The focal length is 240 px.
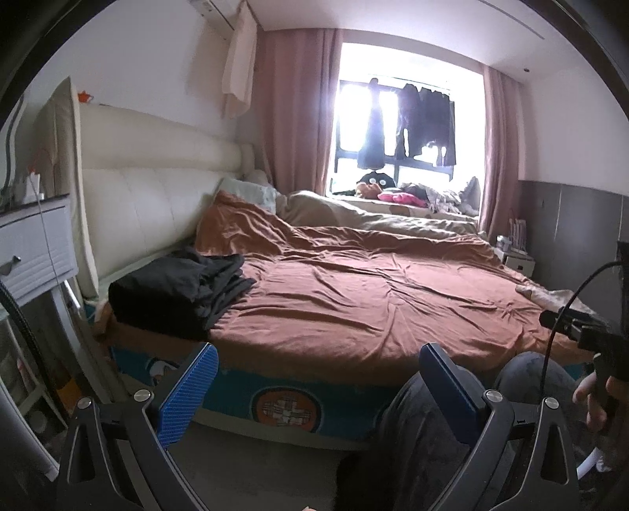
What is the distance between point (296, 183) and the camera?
1.905m

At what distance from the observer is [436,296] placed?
67.5cm

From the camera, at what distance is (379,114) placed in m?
2.016

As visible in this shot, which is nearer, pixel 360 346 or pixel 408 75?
pixel 360 346

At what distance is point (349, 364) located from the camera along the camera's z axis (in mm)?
403

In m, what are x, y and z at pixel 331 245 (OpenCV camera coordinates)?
(0.076, -0.130, 1.160)

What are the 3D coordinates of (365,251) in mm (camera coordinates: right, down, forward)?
(238, -103, 1164)

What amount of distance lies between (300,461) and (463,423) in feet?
2.335

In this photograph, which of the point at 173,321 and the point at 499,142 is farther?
the point at 499,142

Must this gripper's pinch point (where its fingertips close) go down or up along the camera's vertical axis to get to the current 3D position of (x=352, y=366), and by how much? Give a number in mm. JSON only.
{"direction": "down", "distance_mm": 132}

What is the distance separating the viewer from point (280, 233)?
1.160 m

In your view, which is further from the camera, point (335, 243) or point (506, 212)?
point (506, 212)

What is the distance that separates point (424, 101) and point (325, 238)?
2.078 metres

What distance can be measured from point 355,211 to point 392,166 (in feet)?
4.064

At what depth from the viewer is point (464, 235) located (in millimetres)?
1356

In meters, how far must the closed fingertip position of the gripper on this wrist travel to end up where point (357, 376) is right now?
0.325

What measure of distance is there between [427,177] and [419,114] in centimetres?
72.1

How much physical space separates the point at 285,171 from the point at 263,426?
6.004ft

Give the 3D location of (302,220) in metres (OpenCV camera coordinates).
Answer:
(-0.085, -0.310, 1.428)

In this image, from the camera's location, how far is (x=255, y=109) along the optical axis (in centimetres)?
167.1

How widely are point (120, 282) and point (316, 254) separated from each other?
785 mm

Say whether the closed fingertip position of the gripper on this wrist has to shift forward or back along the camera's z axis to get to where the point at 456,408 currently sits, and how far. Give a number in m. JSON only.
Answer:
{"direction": "back", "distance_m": 0.060}

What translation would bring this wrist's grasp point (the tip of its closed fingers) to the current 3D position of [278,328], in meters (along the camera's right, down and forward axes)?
(-0.076, 0.078, 0.344)

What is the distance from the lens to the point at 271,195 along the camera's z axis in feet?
4.837

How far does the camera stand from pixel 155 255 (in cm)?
85.7

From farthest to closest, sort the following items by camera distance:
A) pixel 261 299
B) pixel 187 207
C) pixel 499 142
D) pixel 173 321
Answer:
pixel 499 142, pixel 187 207, pixel 261 299, pixel 173 321

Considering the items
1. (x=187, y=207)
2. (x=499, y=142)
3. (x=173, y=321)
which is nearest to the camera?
(x=173, y=321)
